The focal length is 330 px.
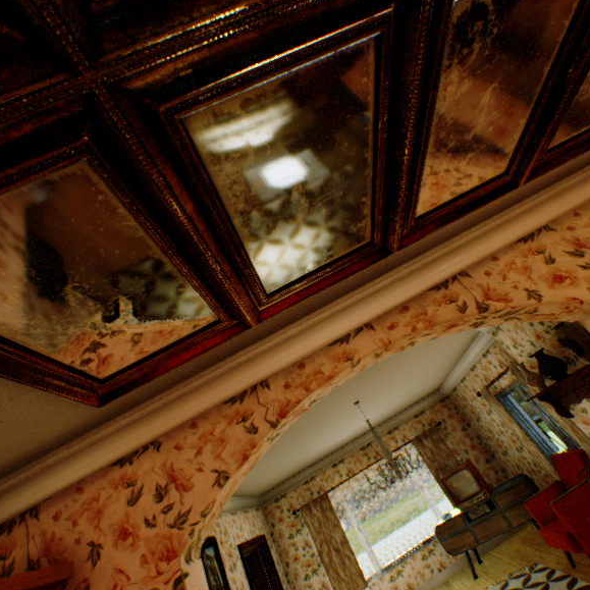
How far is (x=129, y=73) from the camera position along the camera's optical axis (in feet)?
2.75

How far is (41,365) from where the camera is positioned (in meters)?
1.49

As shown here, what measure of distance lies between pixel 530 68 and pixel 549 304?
1.44m

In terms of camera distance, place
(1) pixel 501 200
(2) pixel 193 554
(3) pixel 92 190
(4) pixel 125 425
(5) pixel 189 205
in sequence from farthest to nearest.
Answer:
1. (1) pixel 501 200
2. (4) pixel 125 425
3. (2) pixel 193 554
4. (5) pixel 189 205
5. (3) pixel 92 190

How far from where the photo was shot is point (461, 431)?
26.0ft

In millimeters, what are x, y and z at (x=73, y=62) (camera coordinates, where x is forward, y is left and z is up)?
(779, 510, 538)

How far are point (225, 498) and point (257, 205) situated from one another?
1.84 metres

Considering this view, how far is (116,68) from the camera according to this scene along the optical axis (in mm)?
828

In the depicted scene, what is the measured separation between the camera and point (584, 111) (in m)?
1.93

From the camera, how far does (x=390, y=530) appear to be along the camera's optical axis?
63.8m

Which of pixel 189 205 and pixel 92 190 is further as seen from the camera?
pixel 189 205

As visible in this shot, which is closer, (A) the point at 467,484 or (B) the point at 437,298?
(B) the point at 437,298

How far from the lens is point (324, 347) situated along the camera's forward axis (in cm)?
226

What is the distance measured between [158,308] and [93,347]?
0.36 meters

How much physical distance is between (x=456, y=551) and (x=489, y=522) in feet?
2.98

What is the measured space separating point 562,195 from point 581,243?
0.43 m

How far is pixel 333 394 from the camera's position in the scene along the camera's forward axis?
4224mm

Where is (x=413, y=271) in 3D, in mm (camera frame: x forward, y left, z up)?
(2354, -866, 171)

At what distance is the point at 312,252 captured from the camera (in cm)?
178

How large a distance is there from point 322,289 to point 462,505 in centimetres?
682

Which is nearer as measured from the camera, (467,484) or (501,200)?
(501,200)

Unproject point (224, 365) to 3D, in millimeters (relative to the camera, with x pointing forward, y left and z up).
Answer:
(2205, 469, -473)

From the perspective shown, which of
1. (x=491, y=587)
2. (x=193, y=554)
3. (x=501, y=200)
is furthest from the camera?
(x=491, y=587)
